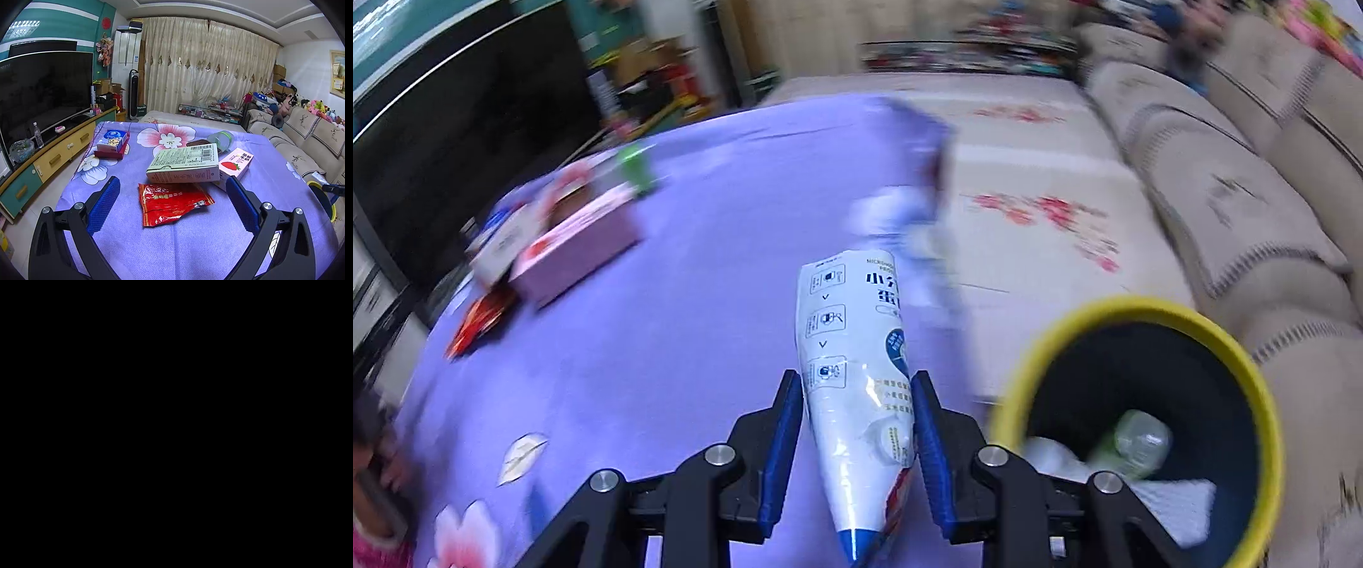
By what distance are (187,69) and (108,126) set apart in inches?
102.02

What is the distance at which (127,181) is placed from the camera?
0.221m

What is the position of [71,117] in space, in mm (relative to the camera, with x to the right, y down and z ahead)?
(-1256, -305, 1310)

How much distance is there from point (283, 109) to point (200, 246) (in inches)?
100.92

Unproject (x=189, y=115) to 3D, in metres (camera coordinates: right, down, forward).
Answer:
(0.347, -0.497, 2.434)

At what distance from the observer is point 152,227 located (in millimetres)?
151

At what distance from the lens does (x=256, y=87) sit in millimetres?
2269

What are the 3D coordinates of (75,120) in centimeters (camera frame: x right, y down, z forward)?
(-113.7, -25.7, 126.5)

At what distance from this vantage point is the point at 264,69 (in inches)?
79.45

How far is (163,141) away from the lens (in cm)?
35.4

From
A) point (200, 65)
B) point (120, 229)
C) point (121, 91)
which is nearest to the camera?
point (120, 229)

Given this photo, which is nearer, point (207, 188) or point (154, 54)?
point (207, 188)

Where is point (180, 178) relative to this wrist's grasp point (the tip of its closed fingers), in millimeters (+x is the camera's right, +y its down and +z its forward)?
(15, 22, 73)

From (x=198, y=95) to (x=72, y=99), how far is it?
235.3cm

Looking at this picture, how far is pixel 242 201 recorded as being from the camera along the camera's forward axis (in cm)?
7.5

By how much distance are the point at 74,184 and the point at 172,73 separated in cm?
272.7

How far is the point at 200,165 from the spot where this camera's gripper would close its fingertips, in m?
0.076

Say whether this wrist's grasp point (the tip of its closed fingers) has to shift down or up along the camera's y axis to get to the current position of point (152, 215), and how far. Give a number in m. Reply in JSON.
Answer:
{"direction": "down", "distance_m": 0.067}

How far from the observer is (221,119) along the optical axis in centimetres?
234.6

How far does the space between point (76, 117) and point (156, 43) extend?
6.907 ft

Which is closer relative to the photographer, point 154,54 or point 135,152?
point 135,152

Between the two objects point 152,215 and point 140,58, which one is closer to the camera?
point 152,215

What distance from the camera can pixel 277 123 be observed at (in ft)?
5.424

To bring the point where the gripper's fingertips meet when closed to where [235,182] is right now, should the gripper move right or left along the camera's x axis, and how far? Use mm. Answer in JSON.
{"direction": "right", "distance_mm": 51}

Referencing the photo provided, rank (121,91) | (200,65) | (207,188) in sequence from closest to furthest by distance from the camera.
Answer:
(207,188) → (121,91) → (200,65)

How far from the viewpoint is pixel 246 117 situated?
2.130 meters

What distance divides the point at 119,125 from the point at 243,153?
34.4 centimetres
